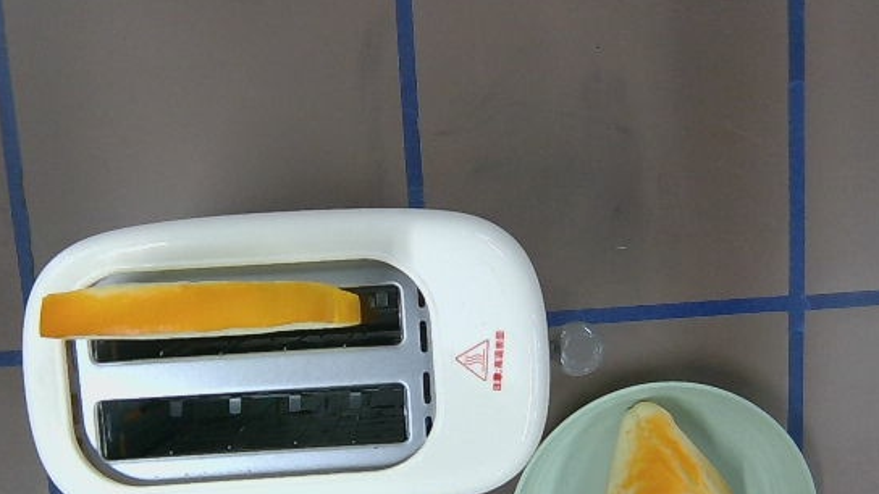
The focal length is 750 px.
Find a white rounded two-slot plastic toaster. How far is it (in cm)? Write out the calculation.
Position in the image: (411, 407)
Edge pixels: (24, 381), (548, 348)
Size in the image = sqrt((548 - 24)**2 + (381 - 348)**2) = 525 px
Physical size ~ 21.9 cm
Distance from the camera = focal length * physical size / size in the image = 750 * 21.9 / 525 = 31.3 cm
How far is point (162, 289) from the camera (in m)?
0.23
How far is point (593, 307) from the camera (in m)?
0.48
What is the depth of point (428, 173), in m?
0.46
